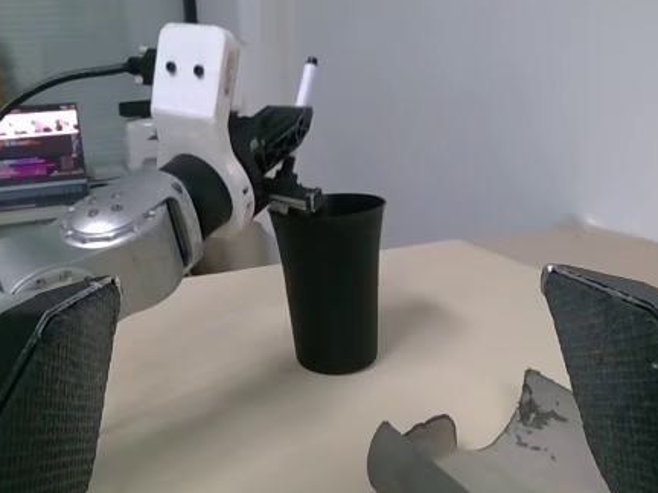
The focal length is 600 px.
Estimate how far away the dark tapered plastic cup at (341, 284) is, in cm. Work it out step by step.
True size ≈ 6.6 cm
Edges: (285, 281), (378, 286)
Apparent size = √((378 − 285)² + (286 − 281)²) = 93 px
Depth = focal length × true size / apparent size = 600 × 6.6 / 93 = 42.6 cm
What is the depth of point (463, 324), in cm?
49.4
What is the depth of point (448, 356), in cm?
44.1
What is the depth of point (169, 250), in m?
0.290
